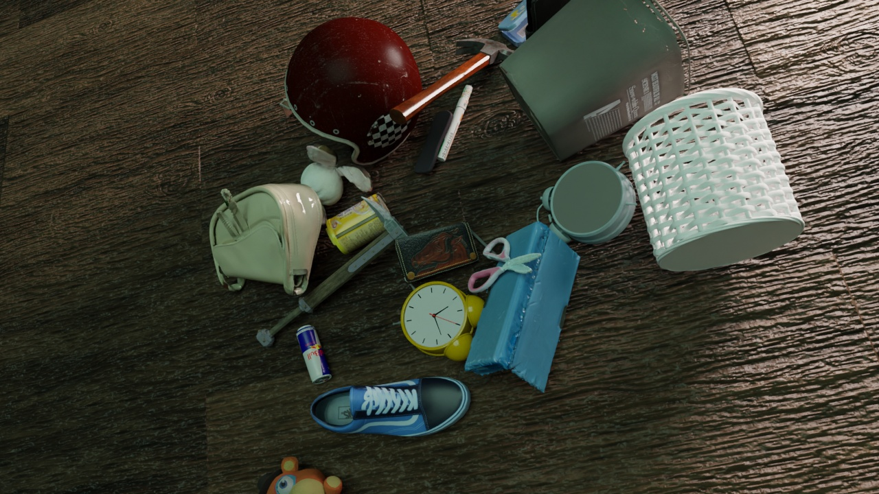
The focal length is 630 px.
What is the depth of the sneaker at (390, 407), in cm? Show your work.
Edges: (313, 419), (470, 401)
Physical size parallel to the image plane ≈ 23.4 cm
Size in the image = sqrt((470 - 313)^2 + (419 - 401)^2) = 158 px
Depth = focal length * physical size / size in the image = 630 * 23.4 / 158 = 93.3 cm
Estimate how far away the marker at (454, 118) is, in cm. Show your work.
Edges: (469, 84), (439, 161)
Physical size parallel to the image plane ≈ 14.5 cm
Size in the image = sqrt((469 - 439)^2 + (161 - 84)^2) = 83 px
Depth = focal length * physical size / size in the image = 630 * 14.5 / 83 = 110.1 cm
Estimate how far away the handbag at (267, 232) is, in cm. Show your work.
Edges: (210, 222), (324, 222)
Physical size parallel to the image plane ≈ 18.7 cm
Size in the image = 324 - 210 = 114 px
Depth = focal length * physical size / size in the image = 630 * 18.7 / 114 = 103.3 cm
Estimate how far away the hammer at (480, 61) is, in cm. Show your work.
Edges: (389, 114), (500, 42)
Physical size parallel to the image plane ≈ 21.8 cm
Size in the image = sqrt((500 - 389)^2 + (114 - 42)^2) = 132 px
Depth = focal length * physical size / size in the image = 630 * 21.8 / 132 = 104.0 cm
